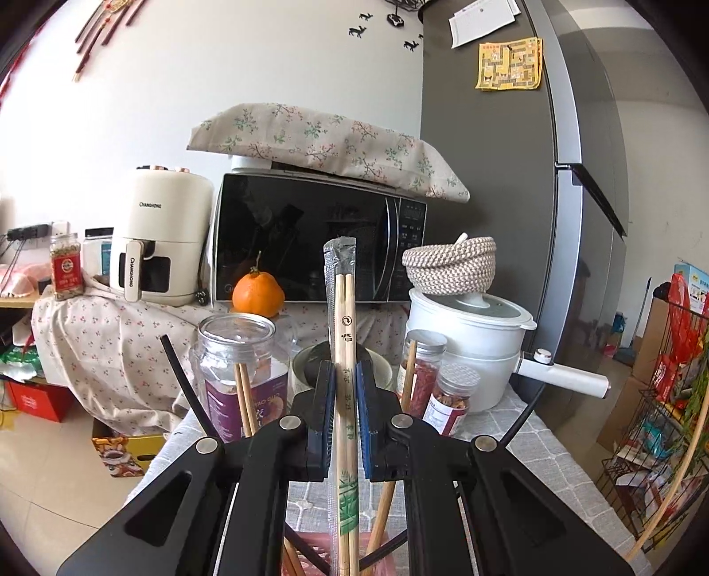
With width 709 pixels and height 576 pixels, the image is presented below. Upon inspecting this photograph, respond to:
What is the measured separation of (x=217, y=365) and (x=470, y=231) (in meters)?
0.713

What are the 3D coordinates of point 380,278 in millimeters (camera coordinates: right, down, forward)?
(78, -46, 613)

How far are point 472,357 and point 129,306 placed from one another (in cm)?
65.0

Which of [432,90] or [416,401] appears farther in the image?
[432,90]

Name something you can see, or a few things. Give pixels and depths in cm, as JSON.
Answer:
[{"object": "microwave", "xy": [310, 239], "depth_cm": 52.8}, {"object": "air fryer", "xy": [162, 239], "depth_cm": 45.4}]

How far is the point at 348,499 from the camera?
0.329 ft

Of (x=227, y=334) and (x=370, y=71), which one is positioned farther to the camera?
(x=370, y=71)

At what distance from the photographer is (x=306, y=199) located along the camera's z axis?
498 mm

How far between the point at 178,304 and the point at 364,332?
17.61 inches

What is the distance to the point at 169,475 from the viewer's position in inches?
1.96

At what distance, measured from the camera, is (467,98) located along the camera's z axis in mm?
632

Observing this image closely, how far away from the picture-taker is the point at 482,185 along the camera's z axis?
64.7 cm

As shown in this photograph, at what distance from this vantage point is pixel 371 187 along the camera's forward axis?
549 mm

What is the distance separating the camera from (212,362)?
25.2cm

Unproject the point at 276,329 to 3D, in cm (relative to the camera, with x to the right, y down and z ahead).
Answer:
(-7.7, 3.4, 29.4)

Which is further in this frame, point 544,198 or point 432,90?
point 432,90

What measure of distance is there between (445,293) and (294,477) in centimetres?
40.7

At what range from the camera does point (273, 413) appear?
29.4cm
